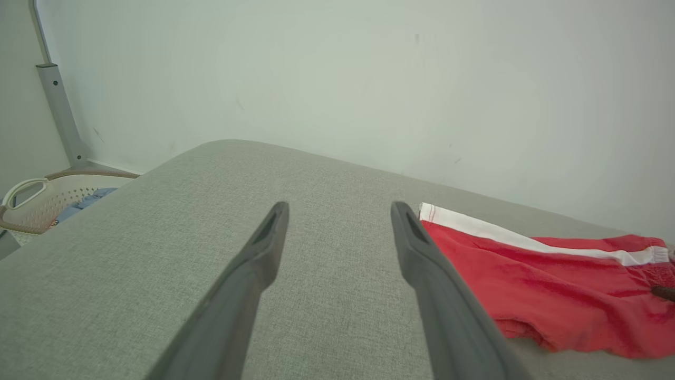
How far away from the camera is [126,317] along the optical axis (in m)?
0.18

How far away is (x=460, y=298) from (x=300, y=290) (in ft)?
0.59

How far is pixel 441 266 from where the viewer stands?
70 millimetres

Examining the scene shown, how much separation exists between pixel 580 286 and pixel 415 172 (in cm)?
42.3

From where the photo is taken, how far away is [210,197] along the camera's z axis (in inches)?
12.17

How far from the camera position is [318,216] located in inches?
11.79

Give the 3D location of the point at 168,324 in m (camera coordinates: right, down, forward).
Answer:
(-0.121, 0.103, 0.182)

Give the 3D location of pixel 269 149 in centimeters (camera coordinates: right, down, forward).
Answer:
(-11.8, -6.0, 46.3)

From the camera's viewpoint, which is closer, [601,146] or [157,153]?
[601,146]

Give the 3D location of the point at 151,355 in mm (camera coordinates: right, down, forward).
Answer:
(-122, 115, 164)

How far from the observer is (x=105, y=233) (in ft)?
0.80

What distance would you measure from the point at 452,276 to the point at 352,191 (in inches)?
11.59

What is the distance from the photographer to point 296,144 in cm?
64.4

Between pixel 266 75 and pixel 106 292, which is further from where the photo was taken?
pixel 266 75

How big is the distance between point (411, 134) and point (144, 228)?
20.66 inches

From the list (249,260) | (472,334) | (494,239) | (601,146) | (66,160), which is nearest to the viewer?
(472,334)

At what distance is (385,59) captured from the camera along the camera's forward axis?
1.755ft

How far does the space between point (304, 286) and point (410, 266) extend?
0.16 m

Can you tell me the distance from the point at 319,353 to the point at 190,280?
0.12 meters

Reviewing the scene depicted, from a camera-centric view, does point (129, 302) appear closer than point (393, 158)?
Yes

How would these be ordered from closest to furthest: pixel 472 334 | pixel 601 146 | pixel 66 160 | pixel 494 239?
pixel 472 334 < pixel 494 239 < pixel 601 146 < pixel 66 160

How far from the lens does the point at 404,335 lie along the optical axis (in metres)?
0.20

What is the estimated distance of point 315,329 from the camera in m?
0.19
